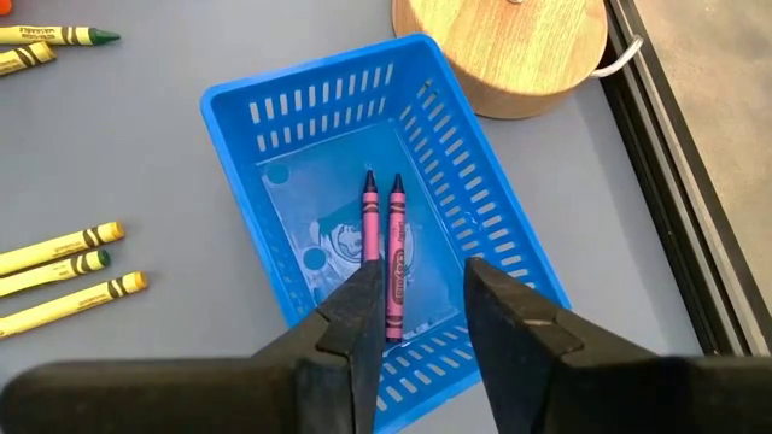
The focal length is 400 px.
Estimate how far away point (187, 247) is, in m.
0.20
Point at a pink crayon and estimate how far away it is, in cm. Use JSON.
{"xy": [395, 303], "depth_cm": 20.0}
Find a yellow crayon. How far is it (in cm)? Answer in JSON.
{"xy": [100, 294], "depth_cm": 17.7}
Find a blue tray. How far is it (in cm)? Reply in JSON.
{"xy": [363, 110], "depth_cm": 21.8}
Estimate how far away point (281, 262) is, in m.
0.17
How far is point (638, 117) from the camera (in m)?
0.27
